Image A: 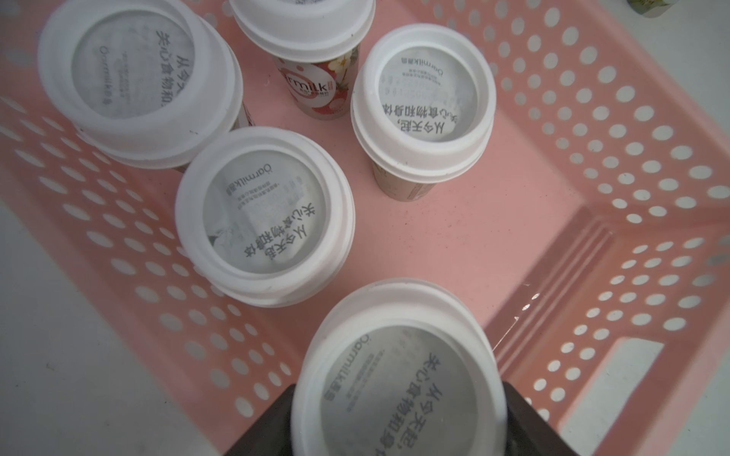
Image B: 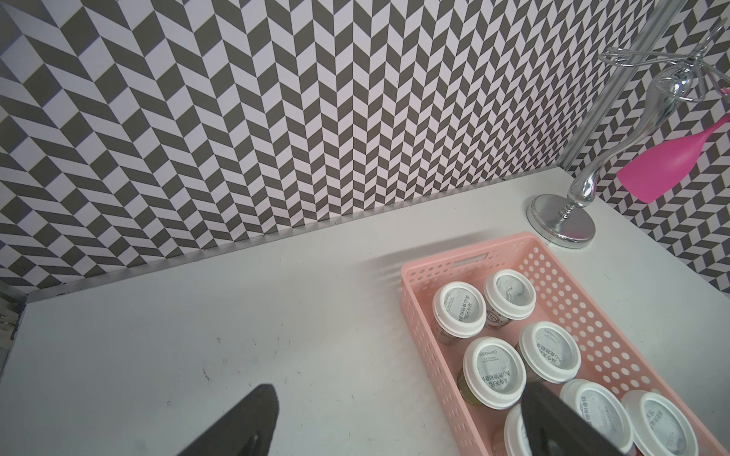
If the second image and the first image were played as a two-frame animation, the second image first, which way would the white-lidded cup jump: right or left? left
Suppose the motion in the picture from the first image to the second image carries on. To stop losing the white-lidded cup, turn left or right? right
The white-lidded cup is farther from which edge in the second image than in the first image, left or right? left
